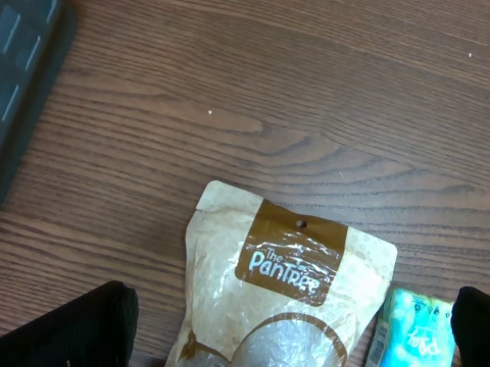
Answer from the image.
Current distance from fingertips to the brown Pantree pouch at pixel (289,273)?
~13.7 centimeters

From the wrist camera view, how far is the small teal packet at pixel (414,343) from the fingertips?
~17.7 centimeters

